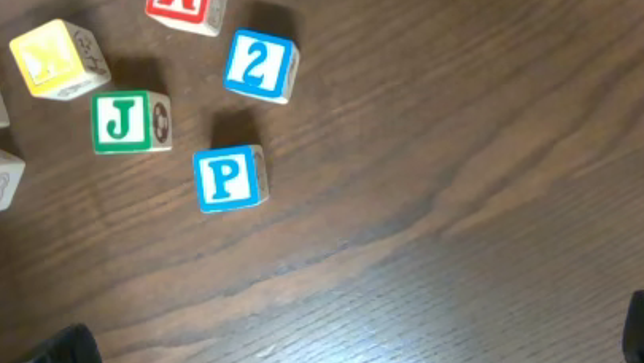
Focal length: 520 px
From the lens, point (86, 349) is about 3.7 in away.
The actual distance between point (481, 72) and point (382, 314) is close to 5.6 in.
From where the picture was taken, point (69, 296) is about 11.8 in away.
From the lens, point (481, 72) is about 10.8 in away.
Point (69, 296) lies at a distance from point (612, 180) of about 12.2 in.
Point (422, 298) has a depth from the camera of 11.2 in.
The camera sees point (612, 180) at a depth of 10.7 in.
